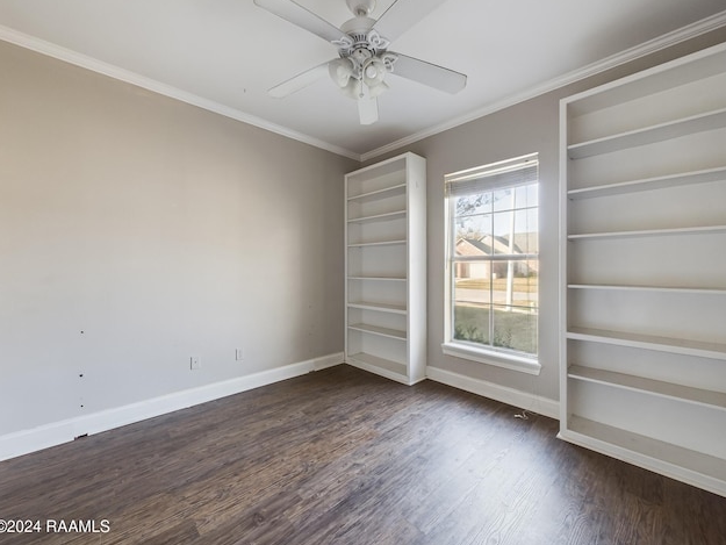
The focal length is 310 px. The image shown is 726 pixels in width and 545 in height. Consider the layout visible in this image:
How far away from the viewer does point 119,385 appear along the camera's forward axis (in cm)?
251

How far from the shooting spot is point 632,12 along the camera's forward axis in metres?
1.86

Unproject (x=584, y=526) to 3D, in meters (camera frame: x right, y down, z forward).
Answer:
(1.10, 1.26, 1.53)

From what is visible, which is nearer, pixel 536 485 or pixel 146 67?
pixel 536 485

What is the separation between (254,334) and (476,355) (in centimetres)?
231

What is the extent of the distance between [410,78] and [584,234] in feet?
5.55

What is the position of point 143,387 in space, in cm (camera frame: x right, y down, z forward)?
(-186, 97, 262)

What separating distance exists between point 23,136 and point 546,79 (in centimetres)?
393

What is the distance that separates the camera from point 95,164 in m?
2.42

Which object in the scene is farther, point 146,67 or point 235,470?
point 146,67

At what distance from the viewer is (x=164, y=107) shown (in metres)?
2.73

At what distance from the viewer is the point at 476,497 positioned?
172cm

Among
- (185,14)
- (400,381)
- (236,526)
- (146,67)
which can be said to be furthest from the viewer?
(400,381)

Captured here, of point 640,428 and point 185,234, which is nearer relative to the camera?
point 640,428

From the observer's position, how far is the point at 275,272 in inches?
138

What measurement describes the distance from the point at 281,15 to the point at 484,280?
2.64 meters

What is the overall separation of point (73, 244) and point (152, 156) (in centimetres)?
94

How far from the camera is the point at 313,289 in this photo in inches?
152

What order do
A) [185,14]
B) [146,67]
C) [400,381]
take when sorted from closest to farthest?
1. [185,14]
2. [146,67]
3. [400,381]

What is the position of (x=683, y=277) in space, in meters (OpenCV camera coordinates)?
(2.10, 0.03, 2.01)

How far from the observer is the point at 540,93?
2648 millimetres

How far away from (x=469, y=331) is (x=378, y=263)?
1.44 metres

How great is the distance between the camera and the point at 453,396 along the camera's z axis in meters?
3.02
